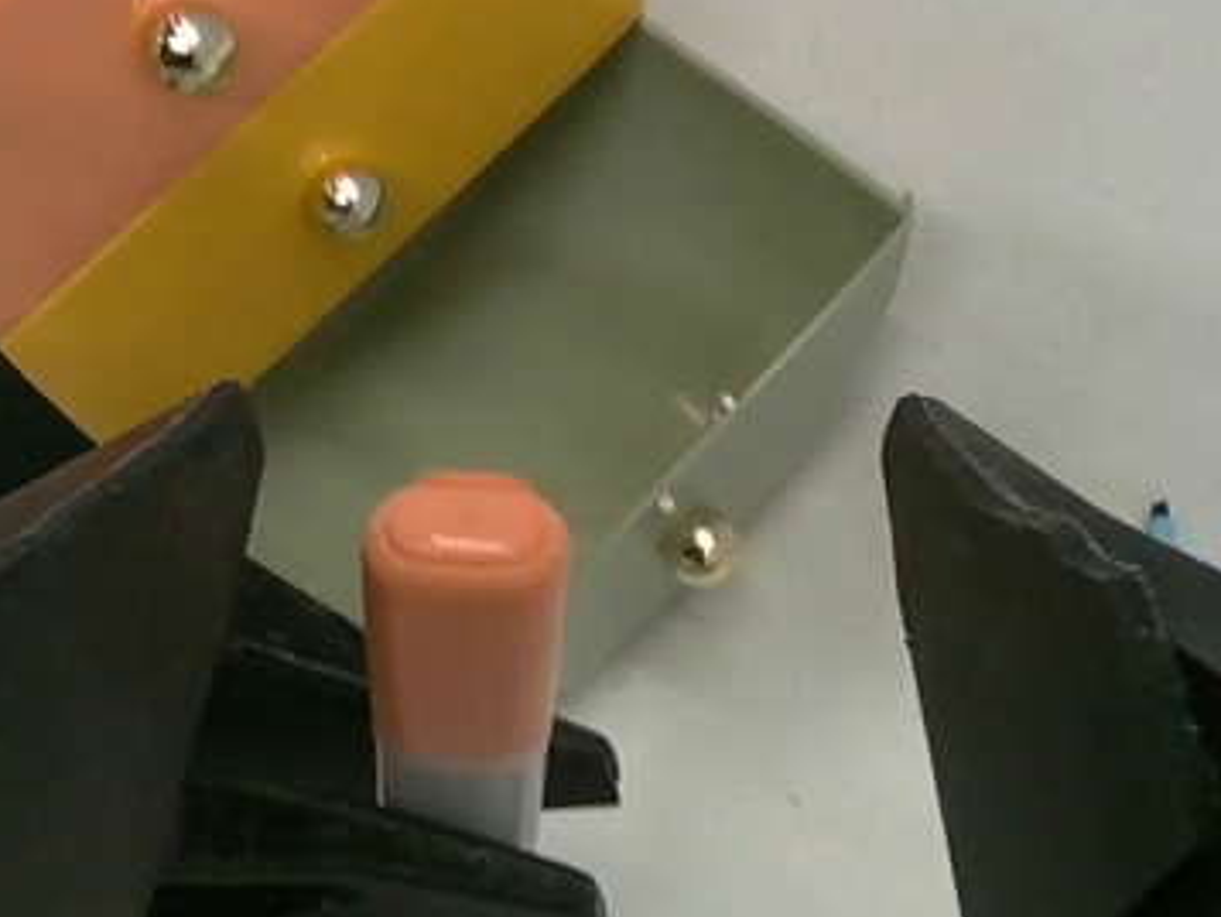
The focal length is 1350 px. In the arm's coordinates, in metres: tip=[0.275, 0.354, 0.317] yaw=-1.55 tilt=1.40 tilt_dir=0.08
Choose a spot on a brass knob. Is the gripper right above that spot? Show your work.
Brass knob: pixel (699, 542)
Going straight down, the gripper lands at: (923, 793)
Gap right in the picture ≈ -0.049 m
Gap up in the picture ≈ 0.062 m
Picture right, in the arm's axes = (cos(yaw), sin(yaw)) = (cos(-1.55), sin(-1.55)) = (0.021, -1.000)
Picture up, in the arm's axes = (-sin(yaw), cos(yaw)) = (1.000, 0.021)
Move = gap right * picture right + gap up * picture up = -0.049 * (0.021, -1.000) + 0.062 * (1.000, 0.021) = (0.061, 0.050) m
Goal = tip + move = (0.275, 0.354) + (0.061, 0.050) = (0.336, 0.404) m
Distance to move = sqrt(0.061^2 + 0.050^2) = 0.079 m
Lined up (within 0.02 m)? 0.079 >= 0.02, so no
